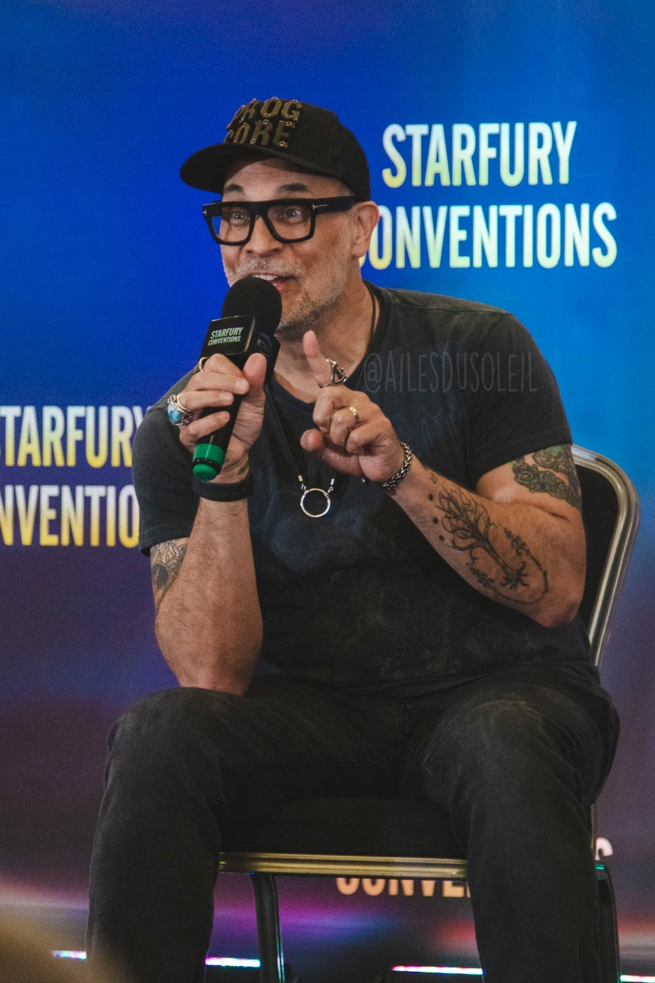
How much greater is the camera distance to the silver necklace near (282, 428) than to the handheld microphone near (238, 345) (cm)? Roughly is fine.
26 cm.
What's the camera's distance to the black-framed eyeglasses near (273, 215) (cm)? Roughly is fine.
164 cm.
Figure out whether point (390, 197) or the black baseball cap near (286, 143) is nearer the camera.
The black baseball cap near (286, 143).
